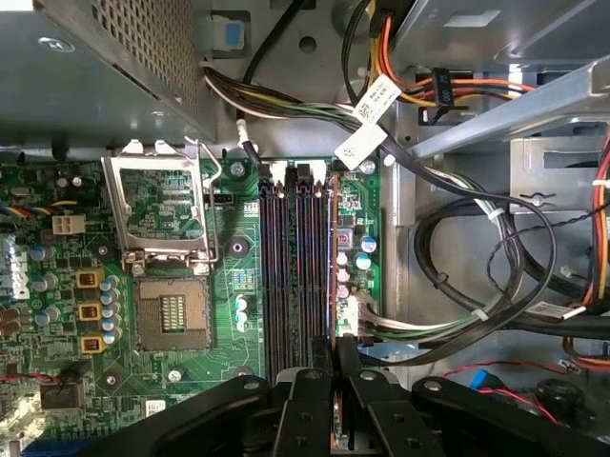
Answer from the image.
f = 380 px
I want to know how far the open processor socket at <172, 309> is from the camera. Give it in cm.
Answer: Estimated at 21.2 cm.
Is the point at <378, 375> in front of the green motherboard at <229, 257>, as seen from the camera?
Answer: yes
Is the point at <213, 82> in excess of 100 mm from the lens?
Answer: yes
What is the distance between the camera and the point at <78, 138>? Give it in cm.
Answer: About 18.4 cm from the camera.
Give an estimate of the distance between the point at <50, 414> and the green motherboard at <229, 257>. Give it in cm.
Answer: Around 13.9 cm.
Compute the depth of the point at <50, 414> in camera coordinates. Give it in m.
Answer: It's roughly 0.215 m from the lens.
